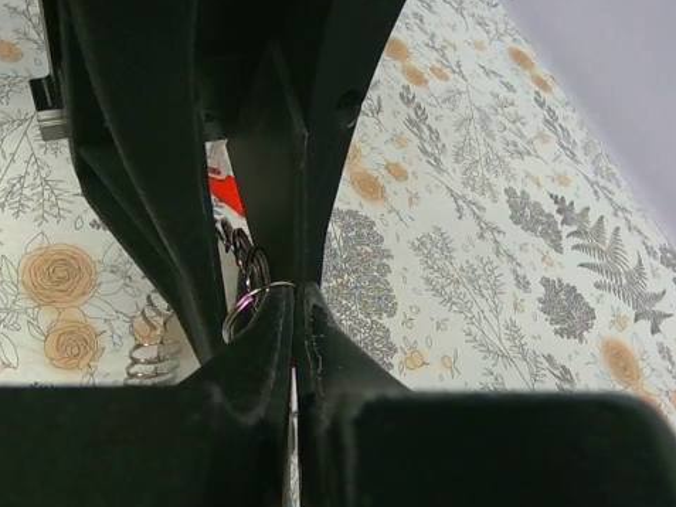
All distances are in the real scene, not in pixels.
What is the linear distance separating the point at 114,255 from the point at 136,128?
0.225 metres

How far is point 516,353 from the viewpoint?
1.379ft

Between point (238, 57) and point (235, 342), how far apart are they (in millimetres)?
77

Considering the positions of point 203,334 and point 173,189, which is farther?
point 203,334

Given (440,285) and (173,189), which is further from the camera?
(440,285)

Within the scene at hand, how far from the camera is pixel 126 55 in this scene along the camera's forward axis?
0.096m

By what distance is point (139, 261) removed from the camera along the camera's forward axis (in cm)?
16.7

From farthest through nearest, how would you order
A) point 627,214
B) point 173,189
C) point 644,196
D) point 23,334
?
point 644,196 → point 627,214 → point 23,334 → point 173,189

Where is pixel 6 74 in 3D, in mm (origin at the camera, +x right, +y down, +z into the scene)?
(-218, -118, 342)

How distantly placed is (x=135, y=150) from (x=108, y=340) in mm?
206

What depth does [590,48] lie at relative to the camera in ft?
2.219

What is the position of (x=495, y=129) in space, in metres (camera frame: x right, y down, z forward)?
(0.159, -0.126, 0.569)

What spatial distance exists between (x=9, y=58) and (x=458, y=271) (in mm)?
355

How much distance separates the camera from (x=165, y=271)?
163 millimetres

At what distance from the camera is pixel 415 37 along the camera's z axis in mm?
597

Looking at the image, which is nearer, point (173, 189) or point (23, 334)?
point (173, 189)

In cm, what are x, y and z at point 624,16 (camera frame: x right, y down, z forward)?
(32.5, -27.0, 63.7)

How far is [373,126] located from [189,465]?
46.9 centimetres

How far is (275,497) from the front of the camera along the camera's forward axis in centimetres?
6.3

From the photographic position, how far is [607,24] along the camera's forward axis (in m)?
0.655

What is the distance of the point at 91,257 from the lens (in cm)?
30.7

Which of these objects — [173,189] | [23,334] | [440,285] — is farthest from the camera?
[440,285]

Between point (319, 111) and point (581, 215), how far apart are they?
19.25 inches
